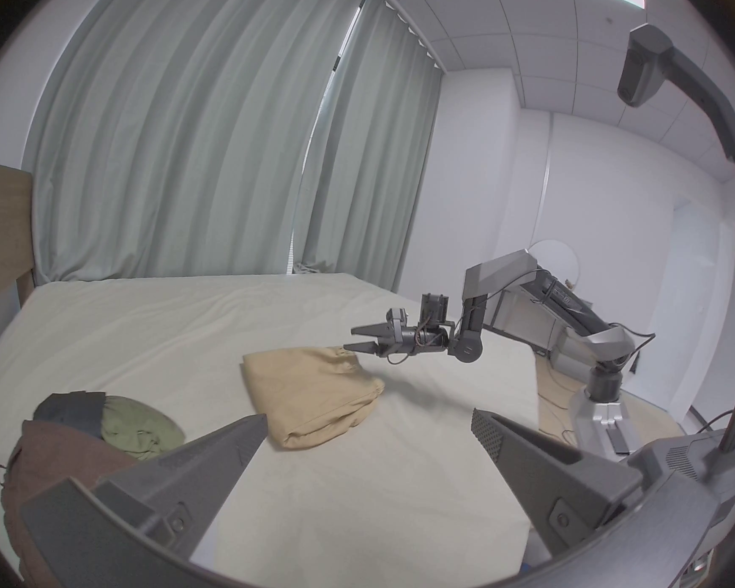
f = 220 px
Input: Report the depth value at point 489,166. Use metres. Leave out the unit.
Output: 1.85
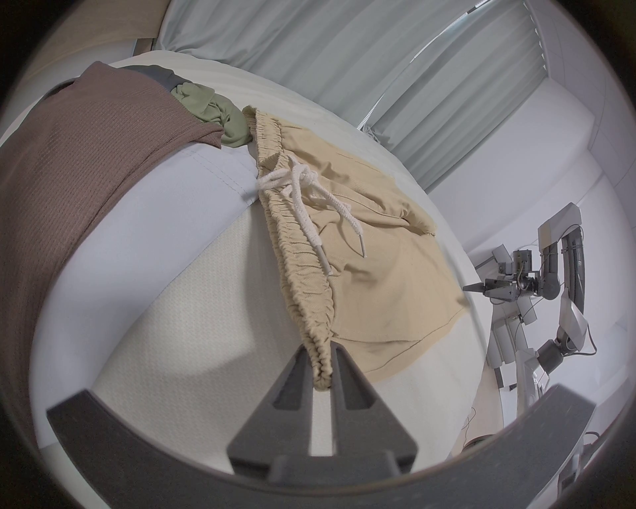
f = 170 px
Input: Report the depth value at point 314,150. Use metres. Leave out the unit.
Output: 0.19
